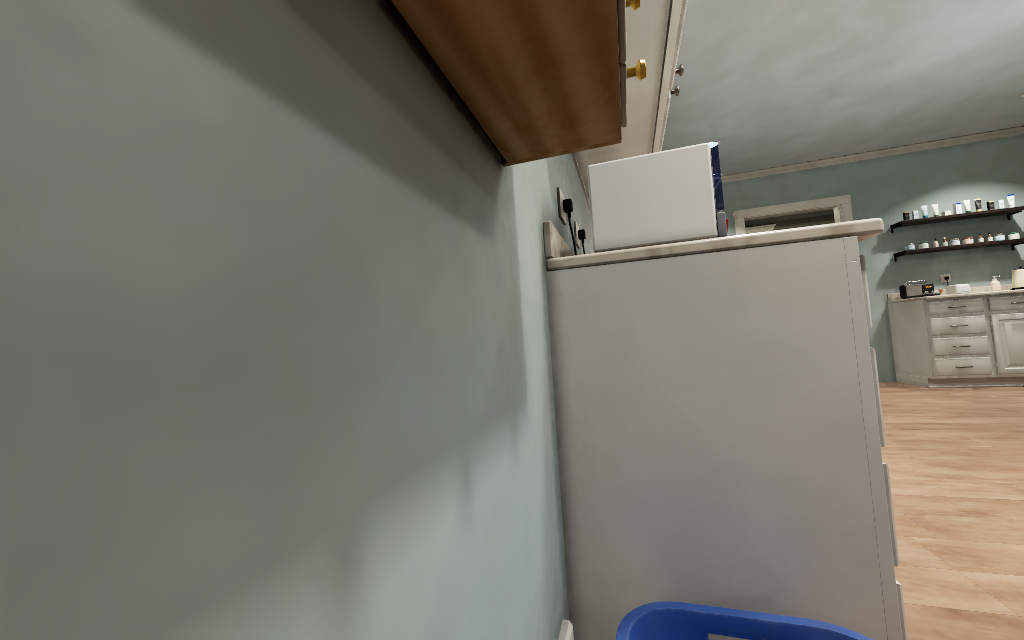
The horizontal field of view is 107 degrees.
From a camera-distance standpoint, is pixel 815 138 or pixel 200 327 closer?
pixel 200 327

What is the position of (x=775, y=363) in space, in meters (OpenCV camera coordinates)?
(0.465, 0.077, 0.673)

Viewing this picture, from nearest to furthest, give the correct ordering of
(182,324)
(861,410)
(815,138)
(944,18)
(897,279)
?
1. (182,324)
2. (861,410)
3. (944,18)
4. (815,138)
5. (897,279)

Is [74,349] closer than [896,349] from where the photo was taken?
Yes

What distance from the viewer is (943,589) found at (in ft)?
3.324

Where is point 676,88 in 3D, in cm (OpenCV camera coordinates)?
(51.5, -72.4, 119.2)

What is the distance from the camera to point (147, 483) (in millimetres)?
130

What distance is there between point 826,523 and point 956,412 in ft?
11.393

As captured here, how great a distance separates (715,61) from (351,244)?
3.394 m

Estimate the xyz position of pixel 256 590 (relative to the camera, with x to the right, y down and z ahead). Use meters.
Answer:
(-0.109, 0.116, 0.163)

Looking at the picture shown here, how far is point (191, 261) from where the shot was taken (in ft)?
0.486

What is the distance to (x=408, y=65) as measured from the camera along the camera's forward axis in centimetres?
32.1

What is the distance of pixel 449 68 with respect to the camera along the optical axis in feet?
1.157

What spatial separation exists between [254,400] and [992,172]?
6650 mm

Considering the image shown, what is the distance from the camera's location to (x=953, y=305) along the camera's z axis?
3647 millimetres

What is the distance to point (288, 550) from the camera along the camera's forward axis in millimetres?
179

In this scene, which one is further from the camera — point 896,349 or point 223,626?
point 896,349

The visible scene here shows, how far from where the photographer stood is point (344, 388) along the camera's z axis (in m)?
0.221

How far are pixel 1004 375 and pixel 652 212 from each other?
16.900 ft

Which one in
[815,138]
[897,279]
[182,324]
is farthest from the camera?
[897,279]

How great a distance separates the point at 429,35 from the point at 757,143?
4.748m

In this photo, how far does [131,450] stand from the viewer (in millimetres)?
126

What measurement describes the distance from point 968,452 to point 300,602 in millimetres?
3110
